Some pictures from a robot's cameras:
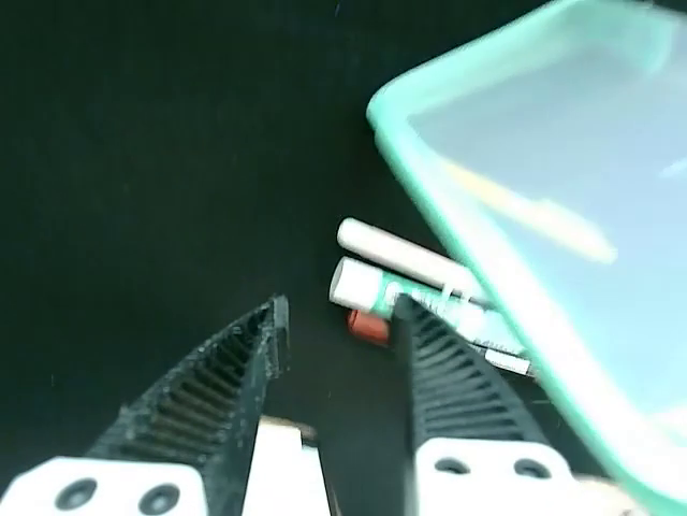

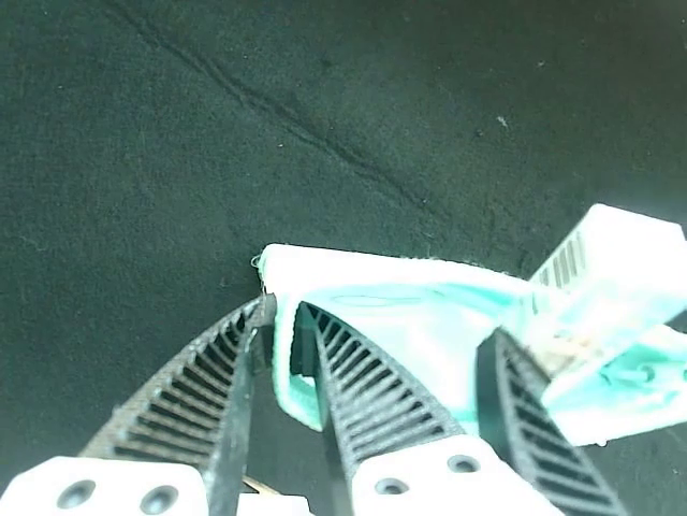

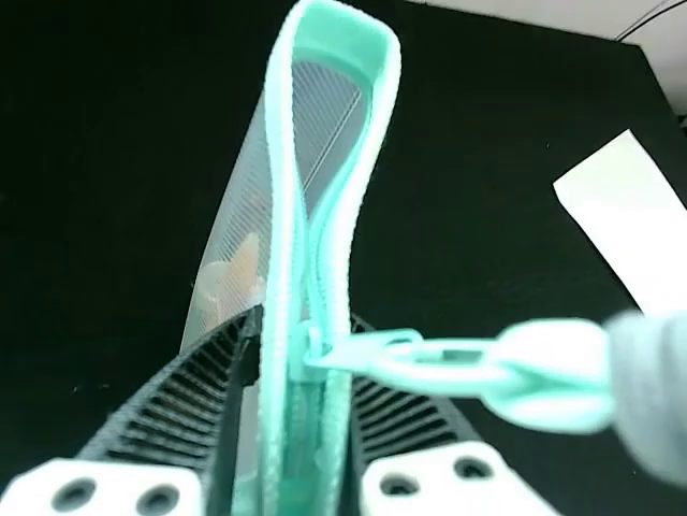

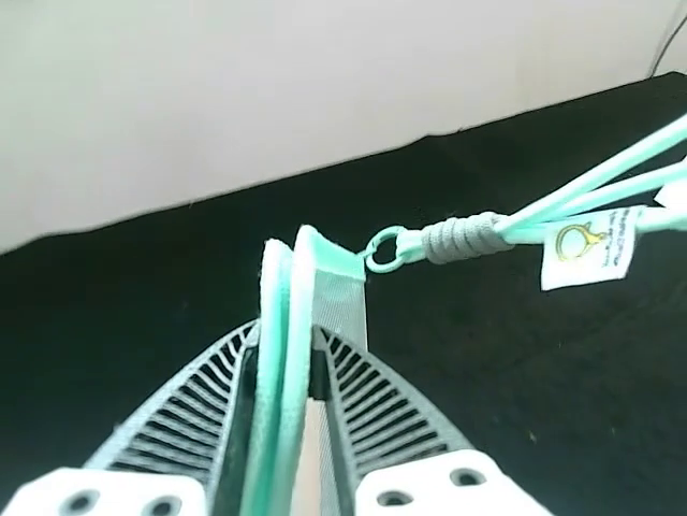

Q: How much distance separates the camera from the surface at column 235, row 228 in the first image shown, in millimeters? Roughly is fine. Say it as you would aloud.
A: two hundred seventy-four millimetres
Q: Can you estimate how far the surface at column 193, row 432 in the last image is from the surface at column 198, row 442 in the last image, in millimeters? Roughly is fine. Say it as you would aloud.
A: three millimetres
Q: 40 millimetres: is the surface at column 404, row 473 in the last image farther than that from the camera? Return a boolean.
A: true
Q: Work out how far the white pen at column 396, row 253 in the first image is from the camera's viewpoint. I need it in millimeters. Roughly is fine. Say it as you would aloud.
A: two hundred sixty-seven millimetres
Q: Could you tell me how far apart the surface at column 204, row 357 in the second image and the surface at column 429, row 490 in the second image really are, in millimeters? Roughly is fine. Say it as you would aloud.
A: sixty millimetres
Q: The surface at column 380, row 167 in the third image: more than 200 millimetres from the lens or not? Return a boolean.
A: true
